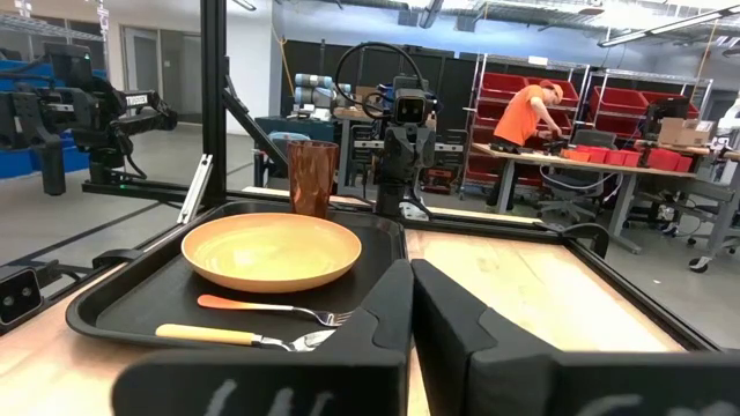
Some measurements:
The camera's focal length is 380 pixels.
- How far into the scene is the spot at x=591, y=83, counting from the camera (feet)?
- 12.3 ft
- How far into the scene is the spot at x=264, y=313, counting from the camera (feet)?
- 1.4 ft
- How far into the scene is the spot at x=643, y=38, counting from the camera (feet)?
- 14.7 ft
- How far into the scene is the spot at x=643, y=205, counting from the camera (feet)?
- 12.6 ft
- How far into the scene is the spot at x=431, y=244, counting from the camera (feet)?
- 2.3 ft
